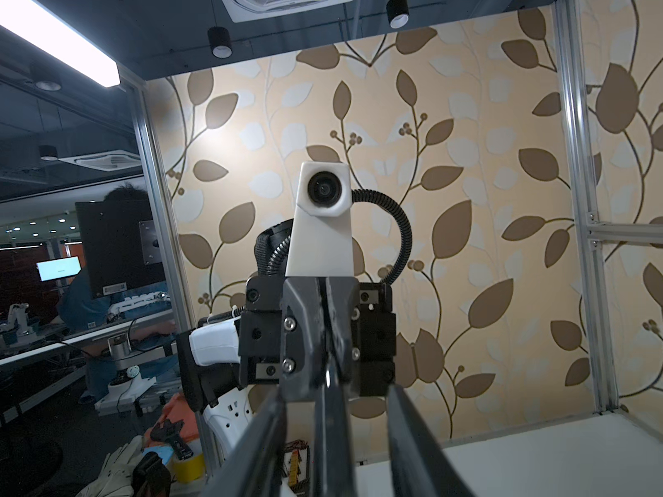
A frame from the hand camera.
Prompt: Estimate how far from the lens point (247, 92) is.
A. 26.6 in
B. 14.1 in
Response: A

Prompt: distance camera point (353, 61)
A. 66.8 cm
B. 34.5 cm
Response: A

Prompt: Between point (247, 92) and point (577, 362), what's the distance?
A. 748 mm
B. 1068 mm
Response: B

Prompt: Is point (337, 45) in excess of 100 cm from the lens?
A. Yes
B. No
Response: B

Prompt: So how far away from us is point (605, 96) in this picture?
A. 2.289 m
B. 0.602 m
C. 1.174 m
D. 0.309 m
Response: B

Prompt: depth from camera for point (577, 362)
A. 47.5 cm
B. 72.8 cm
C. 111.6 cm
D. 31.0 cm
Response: B

